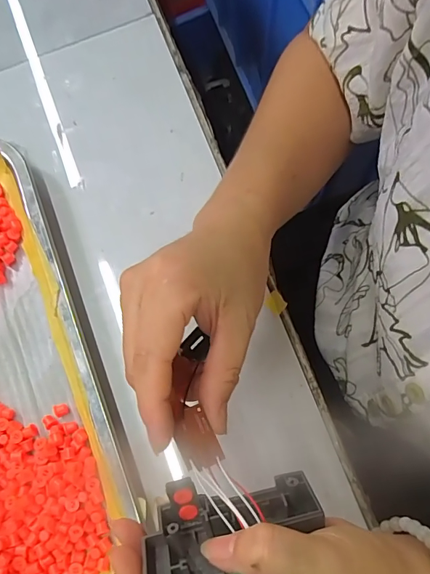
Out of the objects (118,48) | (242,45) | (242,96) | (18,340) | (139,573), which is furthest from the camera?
(242,96)

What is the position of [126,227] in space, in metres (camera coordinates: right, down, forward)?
(-0.069, -0.039, 0.322)

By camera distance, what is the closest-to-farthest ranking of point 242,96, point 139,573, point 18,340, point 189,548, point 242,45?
point 139,573
point 189,548
point 18,340
point 242,45
point 242,96

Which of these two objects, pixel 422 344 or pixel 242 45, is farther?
pixel 242 45

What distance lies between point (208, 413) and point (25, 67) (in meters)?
0.343

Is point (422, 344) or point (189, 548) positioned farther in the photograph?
point (422, 344)

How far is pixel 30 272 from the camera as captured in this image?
0.300 m

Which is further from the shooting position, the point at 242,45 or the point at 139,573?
the point at 242,45

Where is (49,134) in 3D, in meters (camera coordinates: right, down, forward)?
(-0.133, -0.114, 0.350)

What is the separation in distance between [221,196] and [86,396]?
0.150 m

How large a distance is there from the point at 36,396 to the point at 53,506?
0.252ft

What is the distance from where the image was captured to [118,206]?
328 mm

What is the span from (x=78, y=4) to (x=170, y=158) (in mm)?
172

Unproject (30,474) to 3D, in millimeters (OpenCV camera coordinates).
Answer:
(-122, 126, 243)

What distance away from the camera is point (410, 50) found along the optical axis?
22.9cm

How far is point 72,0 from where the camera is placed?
40.2cm

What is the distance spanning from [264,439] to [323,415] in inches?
1.75

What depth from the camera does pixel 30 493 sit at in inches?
9.47

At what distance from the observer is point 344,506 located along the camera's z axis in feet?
0.779

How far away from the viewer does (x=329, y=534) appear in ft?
0.492

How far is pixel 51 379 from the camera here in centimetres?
27.2

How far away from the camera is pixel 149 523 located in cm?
22.6

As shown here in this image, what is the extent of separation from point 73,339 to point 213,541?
0.540 ft
